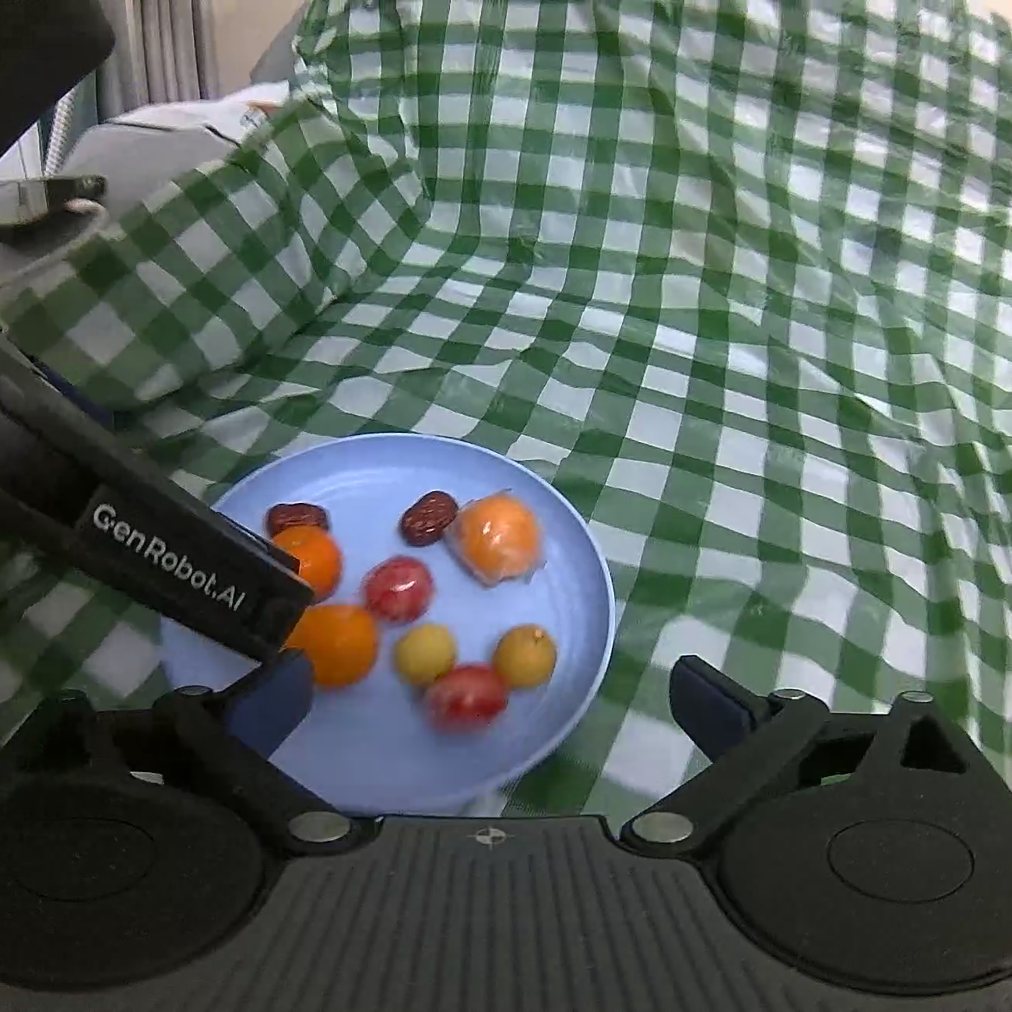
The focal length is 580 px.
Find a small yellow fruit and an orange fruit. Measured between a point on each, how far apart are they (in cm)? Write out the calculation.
Small yellow fruit: pixel (525, 655), depth ≈ 23.0 cm
Orange fruit: pixel (313, 546), depth ≈ 25.2 cm
Gap across the image ≈ 10.3 cm
Depth gap = 25.2 - 23.0 = 2.2 cm
Straight-line distance = sqrt(gap across the image^2 + depth gap^2) = sqrt(10.3^2 + 2.2^2) = 10.5 cm
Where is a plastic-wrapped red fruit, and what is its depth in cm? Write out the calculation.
Location: (400, 585)
Edges: (364, 577), (430, 599)
Span in the image = sqrt((430 - 364)^2 + (599 - 577)^2) = 70 px
True span ≈ 3.1 cm
Distance = focal length * true span / span in the image = 580 * 3.1 / 70 = 25.7 cm
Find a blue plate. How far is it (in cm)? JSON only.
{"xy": [365, 746], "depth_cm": 21.6}
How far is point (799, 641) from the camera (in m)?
0.255
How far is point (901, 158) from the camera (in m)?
0.367
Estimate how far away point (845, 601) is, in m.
0.271
